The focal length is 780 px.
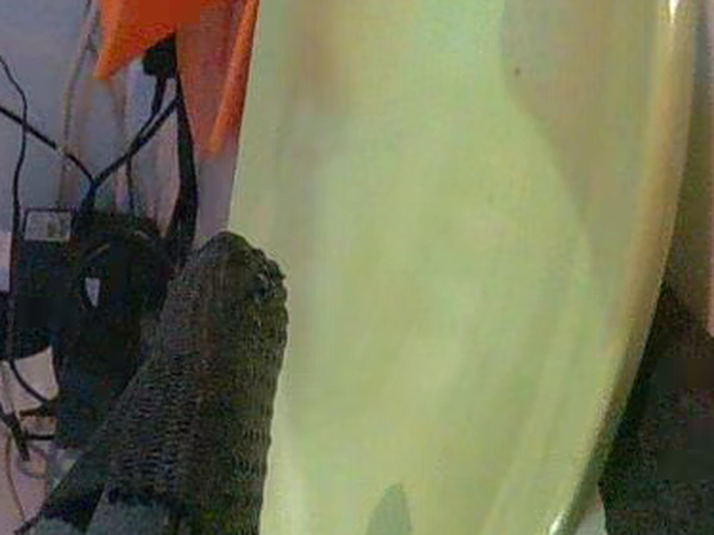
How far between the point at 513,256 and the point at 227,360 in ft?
0.20

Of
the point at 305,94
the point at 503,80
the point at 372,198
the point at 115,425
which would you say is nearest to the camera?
the point at 115,425

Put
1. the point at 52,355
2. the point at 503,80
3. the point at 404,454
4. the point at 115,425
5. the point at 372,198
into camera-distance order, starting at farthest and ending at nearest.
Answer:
the point at 52,355
the point at 372,198
the point at 404,454
the point at 503,80
the point at 115,425

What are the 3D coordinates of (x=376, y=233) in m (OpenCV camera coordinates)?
(0.005, -0.008, 0.187)

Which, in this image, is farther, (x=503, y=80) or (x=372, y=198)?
(x=372, y=198)

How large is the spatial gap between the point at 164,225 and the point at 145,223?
27 millimetres

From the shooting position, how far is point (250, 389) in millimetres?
83

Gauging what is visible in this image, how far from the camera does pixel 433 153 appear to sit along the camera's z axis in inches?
6.27

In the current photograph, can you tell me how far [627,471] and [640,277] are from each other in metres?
0.02

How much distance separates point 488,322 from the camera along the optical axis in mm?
130

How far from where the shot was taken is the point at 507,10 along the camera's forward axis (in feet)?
0.42

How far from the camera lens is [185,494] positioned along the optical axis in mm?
63

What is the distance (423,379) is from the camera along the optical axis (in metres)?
0.16

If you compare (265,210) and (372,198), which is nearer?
(372,198)

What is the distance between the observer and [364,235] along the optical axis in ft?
0.64

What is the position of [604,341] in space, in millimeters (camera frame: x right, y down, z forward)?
(25, 8, 79)

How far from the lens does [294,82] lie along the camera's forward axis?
25.1 cm

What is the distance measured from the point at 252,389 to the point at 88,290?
0.55 m

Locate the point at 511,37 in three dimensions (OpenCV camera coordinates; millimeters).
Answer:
(26, -38, 128)

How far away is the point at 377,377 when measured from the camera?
179 mm

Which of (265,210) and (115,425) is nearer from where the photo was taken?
(115,425)

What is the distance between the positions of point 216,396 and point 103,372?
1.287 ft

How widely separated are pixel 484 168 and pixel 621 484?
6.9cm
